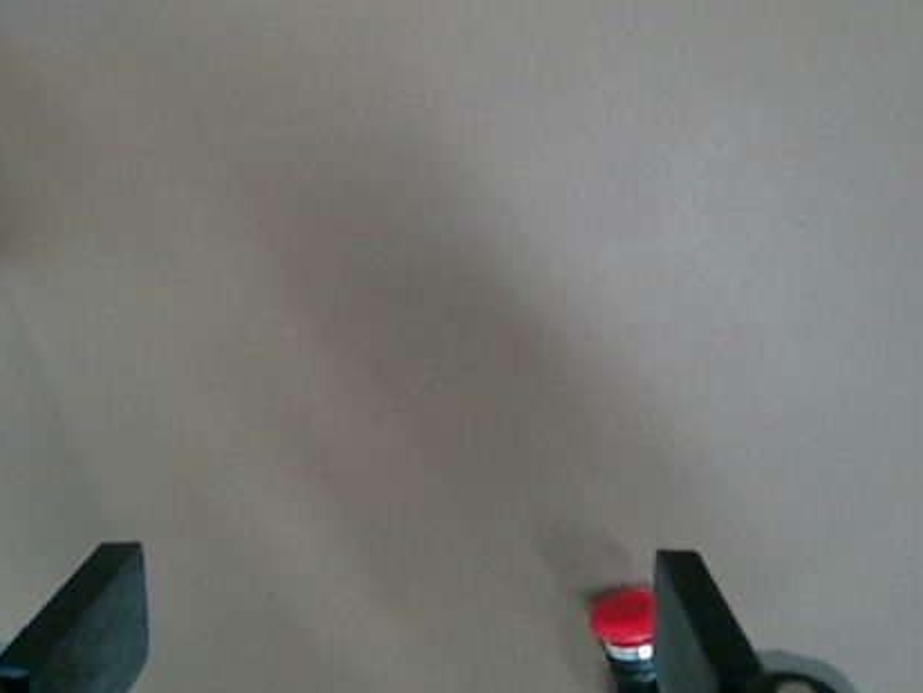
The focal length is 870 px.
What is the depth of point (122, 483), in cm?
47.4
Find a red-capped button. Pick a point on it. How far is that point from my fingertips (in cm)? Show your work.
Where the fingertips would meet: pixel (407, 570), depth ≈ 16.4 cm
Red-capped button: pixel (621, 620), depth ≈ 40.5 cm
Ahead = object depth - fingertip depth = 40.5 - 16.4 = 24.1 cm
Right of the fingertips ≈ 8.4 cm
Down from the fingertips ≈ 11.2 cm
Straight-line distance = √(ahead² + right² + down²) = √(24.1² + 8.4² + 11.2²) = 27.9 cm
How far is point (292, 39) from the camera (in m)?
0.455
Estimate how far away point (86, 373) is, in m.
0.475
